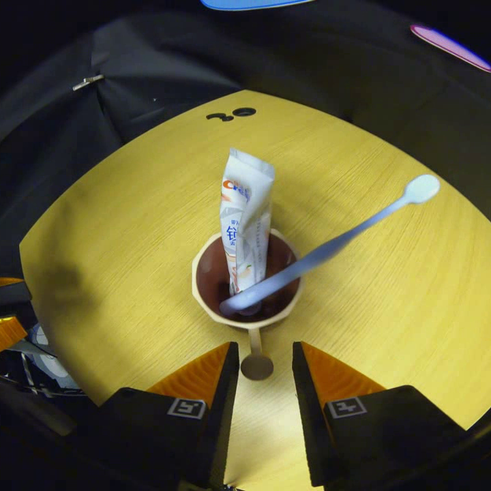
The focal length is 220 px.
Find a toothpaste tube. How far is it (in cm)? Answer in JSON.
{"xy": [243, 211], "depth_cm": 12.6}
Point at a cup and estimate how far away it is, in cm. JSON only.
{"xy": [215, 273], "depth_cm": 17.5}
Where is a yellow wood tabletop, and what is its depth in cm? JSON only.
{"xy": [406, 287], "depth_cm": 23.8}
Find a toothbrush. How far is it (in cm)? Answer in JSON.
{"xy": [334, 245], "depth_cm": 12.4}
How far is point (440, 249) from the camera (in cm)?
25.3
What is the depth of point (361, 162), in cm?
32.1
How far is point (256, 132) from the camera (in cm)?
36.6
